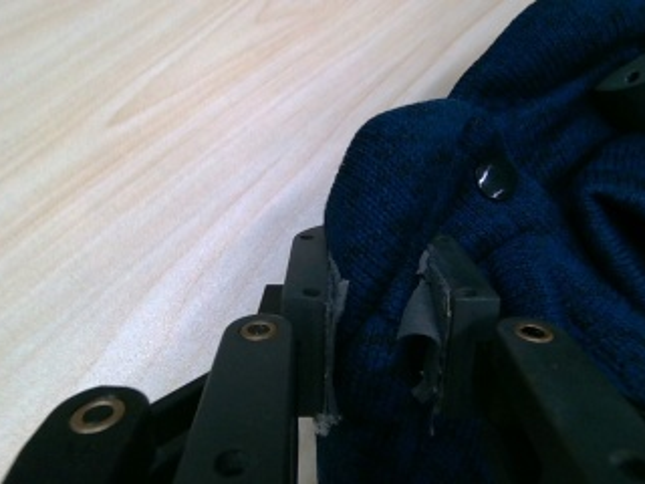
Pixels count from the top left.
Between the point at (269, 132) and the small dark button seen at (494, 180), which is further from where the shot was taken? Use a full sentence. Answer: Between the point at (269, 132) and the small dark button seen at (494, 180), the one that lies farther from the camera is the point at (269, 132).
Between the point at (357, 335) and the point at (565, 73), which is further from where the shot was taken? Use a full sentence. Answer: Between the point at (357, 335) and the point at (565, 73), the one that lies farther from the camera is the point at (565, 73).
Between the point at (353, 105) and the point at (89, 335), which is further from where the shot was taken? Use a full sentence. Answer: Between the point at (353, 105) and the point at (89, 335), the one that lies farther from the camera is the point at (353, 105).
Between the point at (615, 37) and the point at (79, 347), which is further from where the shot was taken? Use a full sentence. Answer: Between the point at (615, 37) and the point at (79, 347), the one that lies farther from the camera is the point at (79, 347).
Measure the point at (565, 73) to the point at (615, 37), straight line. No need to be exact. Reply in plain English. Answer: Straight-line distance, the point at (565, 73) to the point at (615, 37): 12 millimeters.
